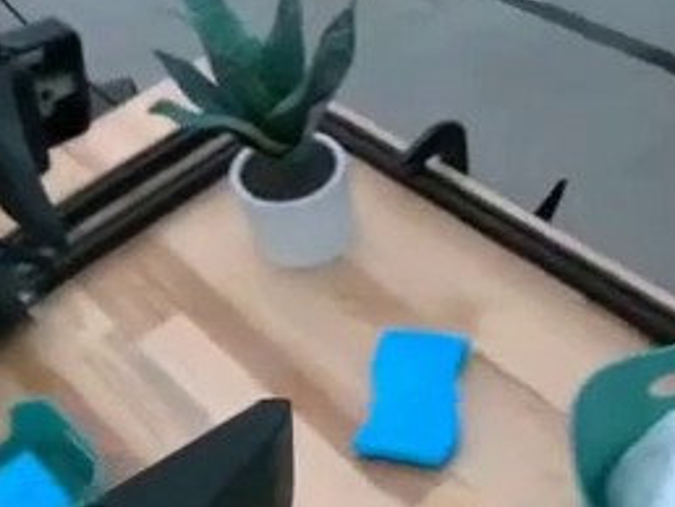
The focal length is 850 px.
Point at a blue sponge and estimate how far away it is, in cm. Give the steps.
Location: (409, 432)
Edge pixels: (373, 390), (455, 403)
Span in the image = √((455 - 373)² + (403 - 390)²) = 83 px
True span ≈ 6.1 cm
Depth = focal length × true span / span in the image = 850 × 6.1 / 83 = 62.5 cm
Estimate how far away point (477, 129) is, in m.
2.245
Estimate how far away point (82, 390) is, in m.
0.662
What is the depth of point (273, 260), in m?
0.727
